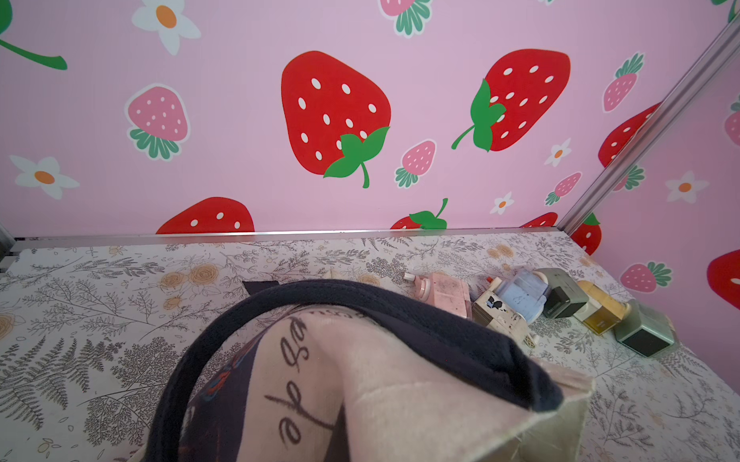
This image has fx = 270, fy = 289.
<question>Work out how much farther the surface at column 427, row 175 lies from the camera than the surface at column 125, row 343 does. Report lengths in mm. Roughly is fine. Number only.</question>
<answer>213</answer>
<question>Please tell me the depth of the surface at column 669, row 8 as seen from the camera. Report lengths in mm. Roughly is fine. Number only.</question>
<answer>446</answer>
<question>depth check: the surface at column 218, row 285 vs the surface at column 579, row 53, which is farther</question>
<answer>surface at column 579, row 53</answer>
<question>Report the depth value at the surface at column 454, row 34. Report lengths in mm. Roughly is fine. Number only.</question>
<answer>383</answer>
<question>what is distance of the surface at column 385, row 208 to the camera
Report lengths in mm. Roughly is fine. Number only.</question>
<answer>539</answer>
